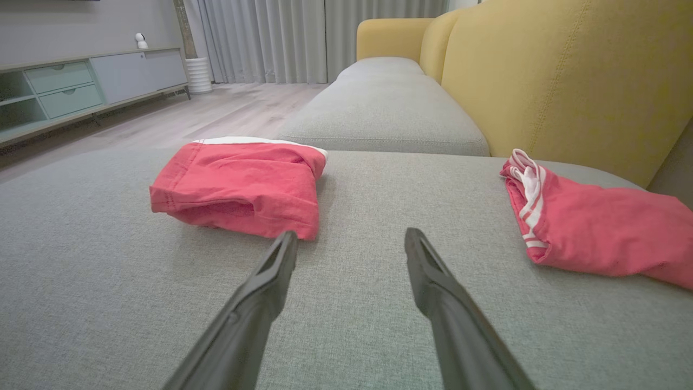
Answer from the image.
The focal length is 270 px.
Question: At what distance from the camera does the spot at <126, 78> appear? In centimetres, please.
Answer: 212.7 centimetres

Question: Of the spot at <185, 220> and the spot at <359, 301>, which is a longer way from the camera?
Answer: the spot at <185, 220>

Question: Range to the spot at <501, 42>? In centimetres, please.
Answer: 69.2 centimetres

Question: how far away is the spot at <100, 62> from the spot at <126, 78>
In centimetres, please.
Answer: 23.1 centimetres

